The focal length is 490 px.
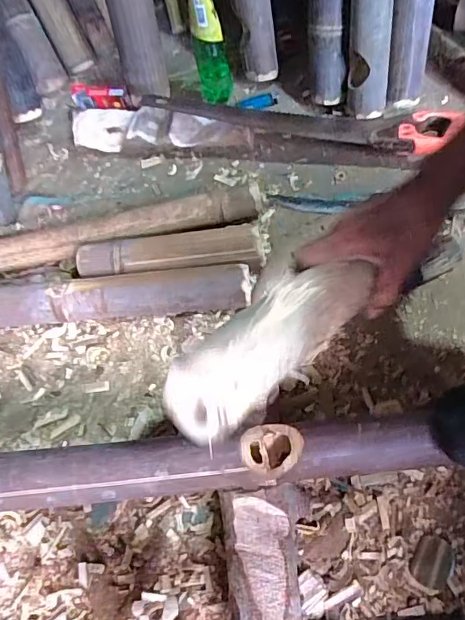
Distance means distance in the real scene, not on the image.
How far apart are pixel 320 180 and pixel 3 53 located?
56.7 cm

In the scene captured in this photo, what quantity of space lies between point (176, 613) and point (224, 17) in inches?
35.45

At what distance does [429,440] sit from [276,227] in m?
0.401

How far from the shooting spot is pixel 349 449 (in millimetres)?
473

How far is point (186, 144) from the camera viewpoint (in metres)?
0.846

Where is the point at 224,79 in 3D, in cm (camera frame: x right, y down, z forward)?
(-0.4, -39.3, 90.6)

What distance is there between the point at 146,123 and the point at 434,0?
1.553 feet

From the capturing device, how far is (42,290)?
67.6 centimetres

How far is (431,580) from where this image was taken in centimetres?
46.3

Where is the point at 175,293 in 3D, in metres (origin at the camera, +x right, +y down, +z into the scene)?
(-0.069, -0.016, 0.654)

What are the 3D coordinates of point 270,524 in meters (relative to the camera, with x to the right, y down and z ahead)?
(0.043, 0.227, 0.489)

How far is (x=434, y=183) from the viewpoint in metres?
0.433

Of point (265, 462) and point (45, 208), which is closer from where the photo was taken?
point (265, 462)

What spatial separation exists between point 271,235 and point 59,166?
40.7 cm

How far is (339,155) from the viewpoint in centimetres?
81.7

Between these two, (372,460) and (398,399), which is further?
(398,399)

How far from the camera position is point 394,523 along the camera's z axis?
507mm

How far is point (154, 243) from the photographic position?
0.696m

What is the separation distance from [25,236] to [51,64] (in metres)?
0.395

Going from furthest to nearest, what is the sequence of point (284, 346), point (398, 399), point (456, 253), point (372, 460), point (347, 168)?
point (347, 168) → point (456, 253) → point (398, 399) → point (372, 460) → point (284, 346)

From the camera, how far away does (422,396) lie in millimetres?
573

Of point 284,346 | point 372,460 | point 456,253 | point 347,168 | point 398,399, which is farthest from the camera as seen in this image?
point 347,168
